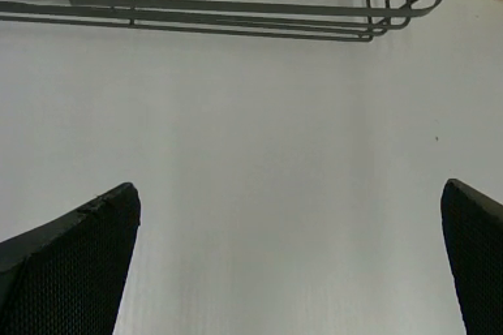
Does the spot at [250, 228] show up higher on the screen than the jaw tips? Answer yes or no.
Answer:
No
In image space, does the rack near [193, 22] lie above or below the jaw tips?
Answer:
Above
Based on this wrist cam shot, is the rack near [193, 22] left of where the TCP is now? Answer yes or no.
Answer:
Yes
